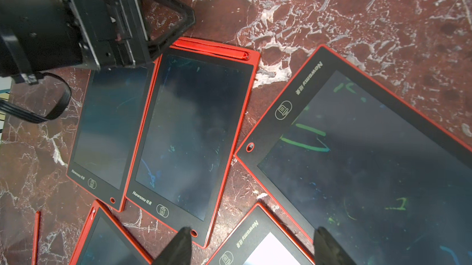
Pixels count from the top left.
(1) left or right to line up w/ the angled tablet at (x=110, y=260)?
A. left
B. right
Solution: A
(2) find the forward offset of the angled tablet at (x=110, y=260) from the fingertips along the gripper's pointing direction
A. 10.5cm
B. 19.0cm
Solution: A
